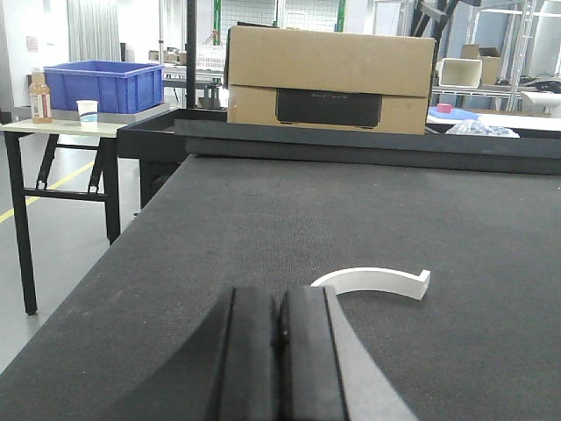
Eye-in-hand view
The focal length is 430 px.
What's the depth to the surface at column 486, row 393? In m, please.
0.331 metres
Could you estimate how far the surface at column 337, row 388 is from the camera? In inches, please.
3.0 inches
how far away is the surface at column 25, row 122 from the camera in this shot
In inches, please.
58.5 inches
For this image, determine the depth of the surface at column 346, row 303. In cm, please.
44.0 centimetres
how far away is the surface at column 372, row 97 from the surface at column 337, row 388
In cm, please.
96.0 centimetres
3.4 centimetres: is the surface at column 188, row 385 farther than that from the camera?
yes
